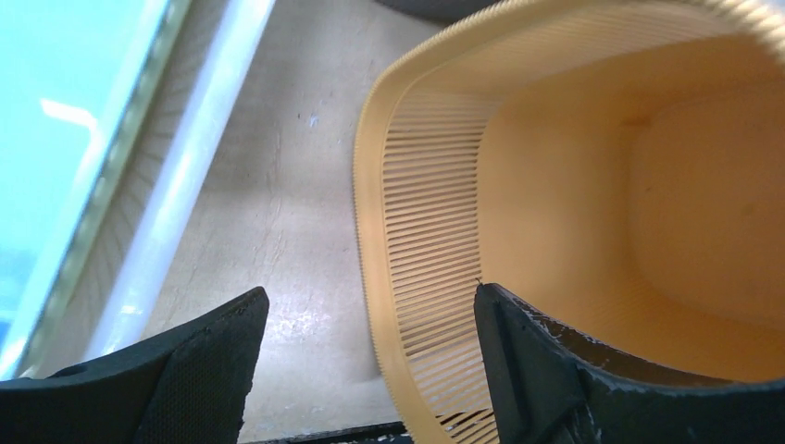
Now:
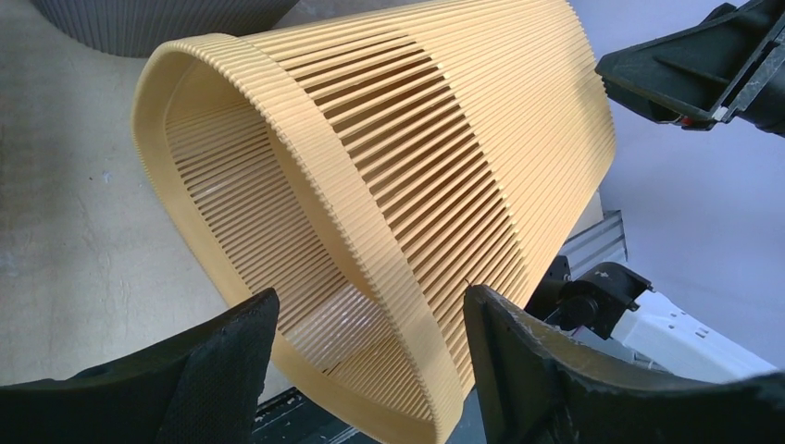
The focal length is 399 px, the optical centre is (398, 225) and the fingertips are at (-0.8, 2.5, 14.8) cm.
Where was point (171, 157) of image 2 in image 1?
[388, 124]
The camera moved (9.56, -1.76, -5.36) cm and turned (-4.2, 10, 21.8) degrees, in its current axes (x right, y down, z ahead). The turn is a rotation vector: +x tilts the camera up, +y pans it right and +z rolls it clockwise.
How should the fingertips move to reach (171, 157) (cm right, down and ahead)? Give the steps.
In image 1: (388, 124)
Lens distortion: small
With the camera's turn undone = (388, 124) rotated by (4.2, -10, -21.8) degrees = (273, 115)
Shift in x = 273 - 171 = 102 px
Pixels from centre = 273 - 398 = -125 px
Depth = (focal length · move right - pixels from centre · move ahead) / shift = (399 · 9.56 - (-125) · (-5.36)) / 102 = (3814.44 - 670) / 102 = 3144.44 / 102 = 30.8 cm
Right of the camera ≈ -17.7 cm
Down from the camera ≈ -5.3 cm
Offset = (right, down, depth) - fingertips = (-17.7, -5.3, 30.8) - (-0.8, 2.5, 14.8) = (-16.9, -7.8, 16.0) cm
Would the fingertips close on that exact spot? no
